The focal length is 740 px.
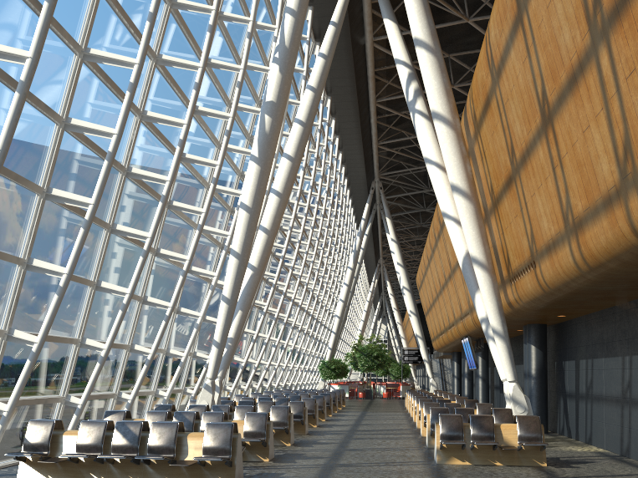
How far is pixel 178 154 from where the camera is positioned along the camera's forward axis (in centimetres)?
1402

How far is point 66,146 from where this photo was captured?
1182cm

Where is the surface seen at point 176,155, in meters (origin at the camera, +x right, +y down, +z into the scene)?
(-2.67, -1.56, 14.01)

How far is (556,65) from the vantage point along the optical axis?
10286 mm

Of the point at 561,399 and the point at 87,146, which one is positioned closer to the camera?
the point at 87,146

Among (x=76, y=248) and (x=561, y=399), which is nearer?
(x=76, y=248)

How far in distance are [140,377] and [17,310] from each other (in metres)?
5.22

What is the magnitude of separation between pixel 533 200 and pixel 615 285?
2.03 meters

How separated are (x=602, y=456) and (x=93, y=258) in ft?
34.7

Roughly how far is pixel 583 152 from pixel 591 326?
27.0ft

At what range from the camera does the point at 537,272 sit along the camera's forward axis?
14.0 m

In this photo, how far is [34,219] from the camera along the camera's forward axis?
11232 mm

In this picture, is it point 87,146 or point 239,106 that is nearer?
point 87,146

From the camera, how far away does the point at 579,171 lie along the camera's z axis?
10.3 meters

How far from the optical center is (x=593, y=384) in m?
16.8

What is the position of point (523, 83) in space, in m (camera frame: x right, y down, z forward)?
(3.19, -2.40, 12.10)

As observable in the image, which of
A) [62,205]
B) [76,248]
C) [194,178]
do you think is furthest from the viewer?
[194,178]

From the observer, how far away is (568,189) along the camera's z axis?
11.0 meters

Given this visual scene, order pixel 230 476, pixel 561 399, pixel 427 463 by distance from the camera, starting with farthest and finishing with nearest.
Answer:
1. pixel 561 399
2. pixel 427 463
3. pixel 230 476

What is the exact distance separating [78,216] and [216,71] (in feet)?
22.9

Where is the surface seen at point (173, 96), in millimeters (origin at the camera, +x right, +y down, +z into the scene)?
(-3074, -2974, 15919)

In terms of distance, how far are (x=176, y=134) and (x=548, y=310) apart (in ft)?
29.9

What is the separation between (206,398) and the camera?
18.1 m
